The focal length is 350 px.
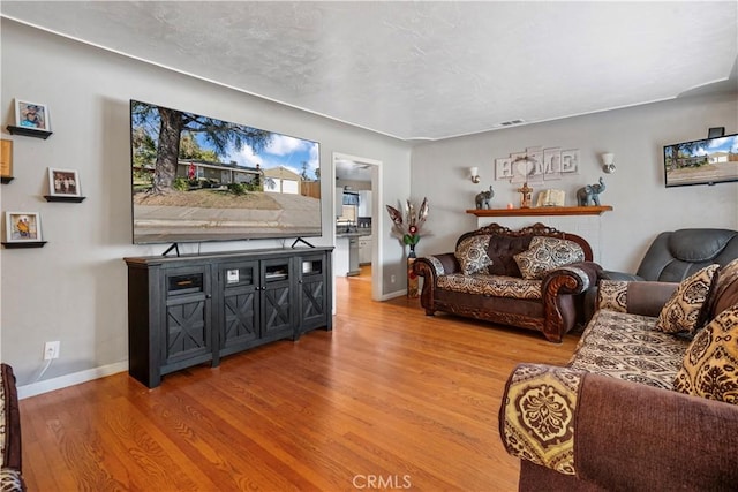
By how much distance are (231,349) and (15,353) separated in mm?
1308

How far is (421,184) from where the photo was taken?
5629mm

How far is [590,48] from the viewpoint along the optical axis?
239 centimetres

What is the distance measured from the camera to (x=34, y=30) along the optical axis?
222 cm

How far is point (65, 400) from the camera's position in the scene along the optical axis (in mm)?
2250

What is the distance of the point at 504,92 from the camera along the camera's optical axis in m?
3.22

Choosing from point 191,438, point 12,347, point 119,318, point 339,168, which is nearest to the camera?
point 191,438

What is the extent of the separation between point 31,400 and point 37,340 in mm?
373

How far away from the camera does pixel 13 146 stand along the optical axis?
2.24 meters

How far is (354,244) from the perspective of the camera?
25.4 feet

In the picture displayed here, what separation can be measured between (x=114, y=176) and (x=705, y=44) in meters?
4.23

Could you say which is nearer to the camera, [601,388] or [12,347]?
[601,388]

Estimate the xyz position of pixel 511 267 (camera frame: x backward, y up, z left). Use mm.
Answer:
(-4289, -265, -1725)

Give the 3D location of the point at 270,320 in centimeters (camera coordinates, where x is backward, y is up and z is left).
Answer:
(-317, -67, 88)

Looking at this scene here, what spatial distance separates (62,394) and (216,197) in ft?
5.59

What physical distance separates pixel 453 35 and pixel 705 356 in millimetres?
2069

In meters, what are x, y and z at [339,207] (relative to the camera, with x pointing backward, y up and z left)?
(-8.57, 0.92, 0.71)

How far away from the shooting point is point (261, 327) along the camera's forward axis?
3096mm

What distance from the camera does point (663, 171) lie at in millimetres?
3617

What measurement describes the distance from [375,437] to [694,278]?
201cm

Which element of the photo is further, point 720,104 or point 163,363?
point 720,104

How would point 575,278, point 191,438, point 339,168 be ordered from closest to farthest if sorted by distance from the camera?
point 191,438 → point 575,278 → point 339,168
